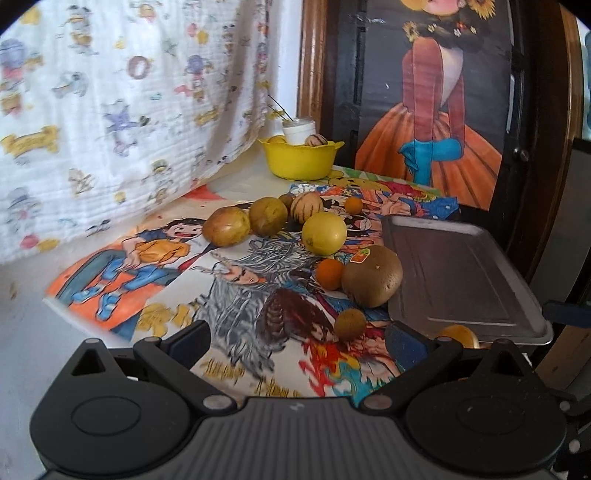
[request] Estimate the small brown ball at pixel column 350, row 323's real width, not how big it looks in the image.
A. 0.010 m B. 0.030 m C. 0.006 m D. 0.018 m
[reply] B. 0.030 m
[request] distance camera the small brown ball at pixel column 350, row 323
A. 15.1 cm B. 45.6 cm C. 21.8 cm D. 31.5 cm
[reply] C. 21.8 cm
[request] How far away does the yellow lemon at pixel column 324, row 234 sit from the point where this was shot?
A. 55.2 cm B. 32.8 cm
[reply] B. 32.8 cm
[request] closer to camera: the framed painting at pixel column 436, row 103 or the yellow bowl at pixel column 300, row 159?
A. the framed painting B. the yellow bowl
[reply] B. the yellow bowl
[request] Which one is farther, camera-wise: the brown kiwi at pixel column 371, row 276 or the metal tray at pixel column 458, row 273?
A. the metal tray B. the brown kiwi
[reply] A. the metal tray
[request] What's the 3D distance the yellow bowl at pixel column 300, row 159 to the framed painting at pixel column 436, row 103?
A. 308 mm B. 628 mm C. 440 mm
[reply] B. 628 mm
